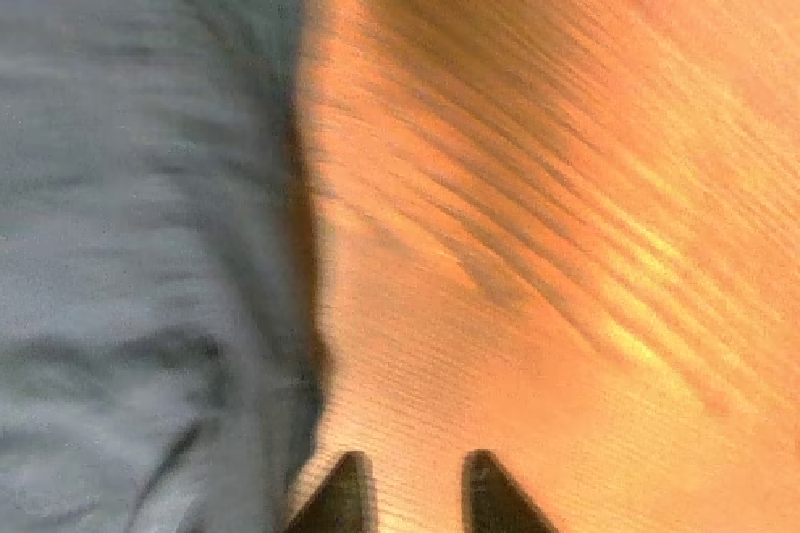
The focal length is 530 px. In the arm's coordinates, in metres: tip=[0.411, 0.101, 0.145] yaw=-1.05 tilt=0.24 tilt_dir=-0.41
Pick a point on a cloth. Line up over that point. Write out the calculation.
Cloth: at (110, 401)
Spot straight below the gripper: (350, 262)
Error right in the image: about -0.108 m
Error up in the image: about -0.057 m
Image right, in the arm's axes = (cos(yaw), sin(yaw)) = (cos(-1.05), sin(-1.05)) = (0.498, -0.867)
Image up, in the arm's axes = (-sin(yaw), cos(yaw)) = (0.867, 0.498)
Move = error right * image right + error up * image up = -0.108 * (0.498, -0.867) + (-0.057) * (0.867, 0.498) = (-0.103, 0.065) m
Target = tip + move = (0.411, 0.101) + (-0.103, 0.065) = (0.308, 0.166) m
Length of the move = sqrt((-0.103)^2 + 0.065^2) = 0.122 m
Lined up before moving (within 0.02 m)? 0.122 >= 0.02, so no
